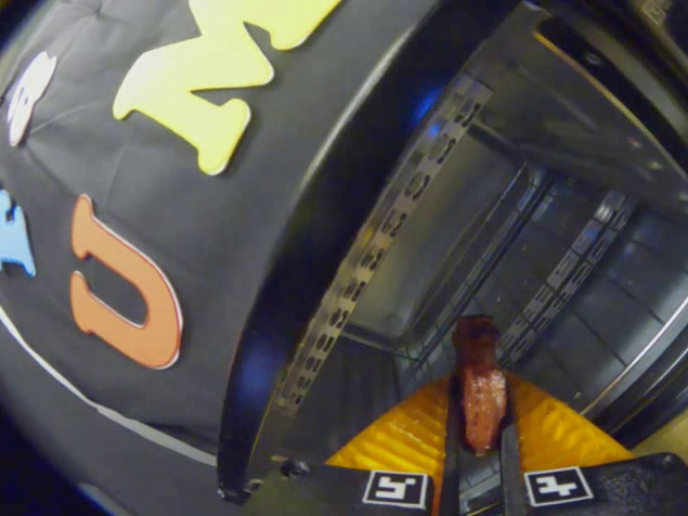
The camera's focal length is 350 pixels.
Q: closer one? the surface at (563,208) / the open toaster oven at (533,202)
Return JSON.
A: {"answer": "surface at (563,208)"}
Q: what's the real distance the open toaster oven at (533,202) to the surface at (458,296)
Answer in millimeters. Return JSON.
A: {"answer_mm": 117}
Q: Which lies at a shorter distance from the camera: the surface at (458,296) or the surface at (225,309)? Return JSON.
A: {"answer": "surface at (458,296)"}
